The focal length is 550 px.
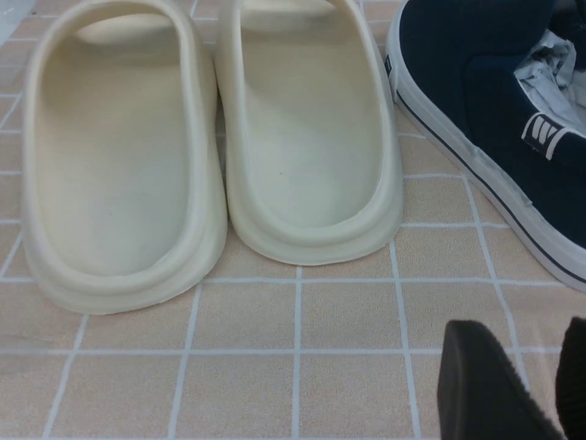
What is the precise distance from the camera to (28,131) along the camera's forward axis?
0.353m

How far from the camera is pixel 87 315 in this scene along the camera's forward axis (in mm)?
323

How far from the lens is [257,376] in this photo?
291 mm

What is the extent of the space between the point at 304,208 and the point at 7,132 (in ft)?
0.877

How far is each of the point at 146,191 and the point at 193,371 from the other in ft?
0.452

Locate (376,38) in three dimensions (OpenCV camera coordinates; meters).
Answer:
(0.084, -0.182, 0.553)

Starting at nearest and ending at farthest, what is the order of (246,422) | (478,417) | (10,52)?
(478,417)
(246,422)
(10,52)

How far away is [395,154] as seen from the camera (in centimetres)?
37.2

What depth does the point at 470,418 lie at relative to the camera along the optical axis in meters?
0.082

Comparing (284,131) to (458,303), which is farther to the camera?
(284,131)

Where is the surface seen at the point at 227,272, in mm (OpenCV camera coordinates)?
(-41, 33, 345)

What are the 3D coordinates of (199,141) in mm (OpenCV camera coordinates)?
(-58, -49, 346)

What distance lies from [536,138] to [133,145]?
0.888 feet

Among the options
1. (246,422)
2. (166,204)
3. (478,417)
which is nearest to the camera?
(478,417)

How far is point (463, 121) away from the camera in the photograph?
38.2cm

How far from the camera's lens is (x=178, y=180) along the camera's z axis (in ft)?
1.246

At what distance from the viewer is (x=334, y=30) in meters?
0.448

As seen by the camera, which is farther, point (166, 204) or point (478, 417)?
point (166, 204)

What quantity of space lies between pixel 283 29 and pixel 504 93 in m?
0.203

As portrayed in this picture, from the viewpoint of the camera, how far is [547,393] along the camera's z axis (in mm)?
279

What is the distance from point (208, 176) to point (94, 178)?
9.1 centimetres

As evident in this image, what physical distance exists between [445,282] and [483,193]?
9.3 cm

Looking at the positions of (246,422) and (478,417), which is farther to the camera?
(246,422)
